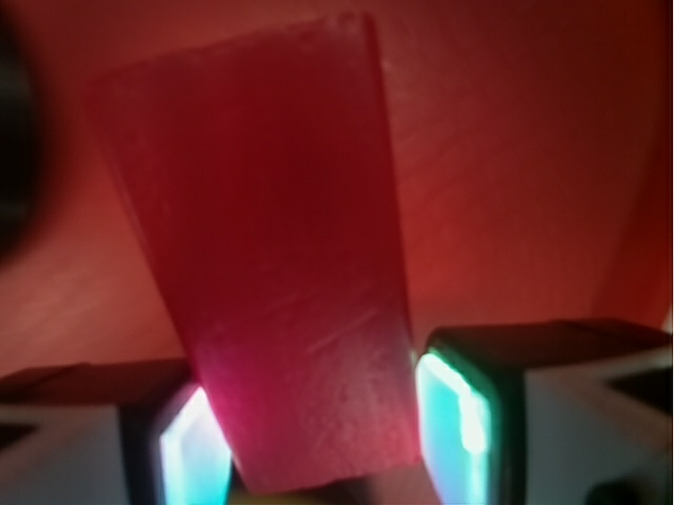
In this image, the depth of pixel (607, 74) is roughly 10.6 cm.
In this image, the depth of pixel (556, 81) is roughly 10.7 cm.
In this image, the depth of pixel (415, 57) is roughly 10.2 cm.
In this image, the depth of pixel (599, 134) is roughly 11.2 cm.
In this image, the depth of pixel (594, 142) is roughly 11.3 cm.
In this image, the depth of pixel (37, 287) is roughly 11.5 cm.
